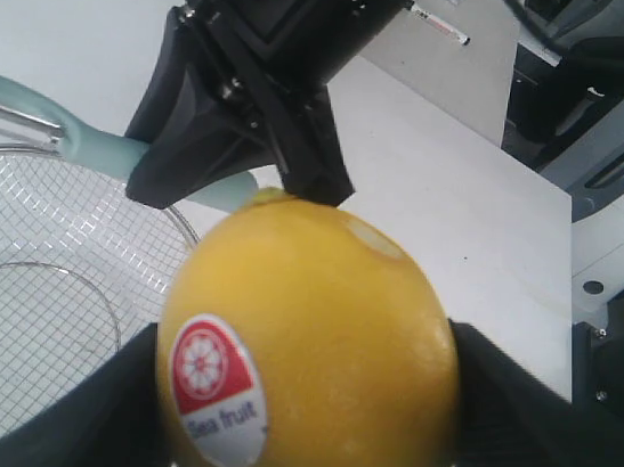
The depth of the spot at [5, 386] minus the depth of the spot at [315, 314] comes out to 8.6 inches.
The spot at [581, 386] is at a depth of 20.6 inches.
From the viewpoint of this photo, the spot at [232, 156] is 8.1 inches away.
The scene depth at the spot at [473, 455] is 3.9 inches.
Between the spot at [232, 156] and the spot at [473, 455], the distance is 5.5 inches.
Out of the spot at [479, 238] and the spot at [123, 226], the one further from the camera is the spot at [479, 238].
